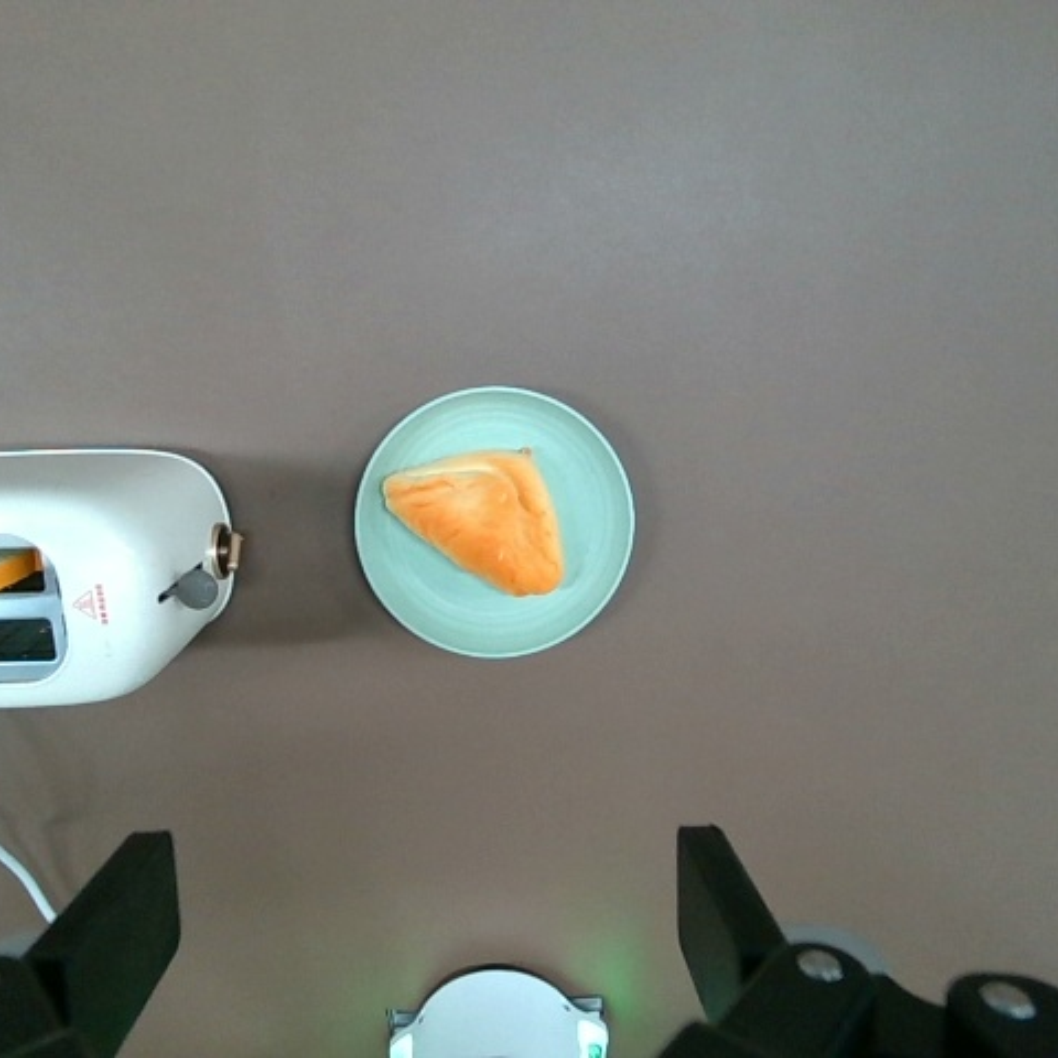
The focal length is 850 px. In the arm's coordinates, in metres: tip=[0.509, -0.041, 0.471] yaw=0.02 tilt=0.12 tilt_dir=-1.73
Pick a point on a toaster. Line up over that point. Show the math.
Toaster: pixel (137, 530)
Where the gripper would land: (489, 448)
Gap right in the picture ≈ -0.199 m
Gap up in the picture ≈ -0.022 m
Picture right, in the arm's axes = (cos(yaw), sin(yaw)) = (cos(0.02), sin(0.02)) = (1.000, 0.020)
Picture up, in the arm's axes = (-sin(yaw), cos(yaw)) = (-0.020, 1.000)
Move = gap right × picture right + gap up × picture up = -0.199 × (1.000, 0.020) + (-0.022) × (-0.020, 1.000) = (-0.199, -0.026) m
New position = tip + move = (0.509, -0.041) + (-0.199, -0.026) = (0.310, -0.067) m
Length of the move = √((-0.199)² + (-0.026)²) = 0.201 m
Lined up before the move (within 0.02 m)? 0.201 ≥ 0.02, so no
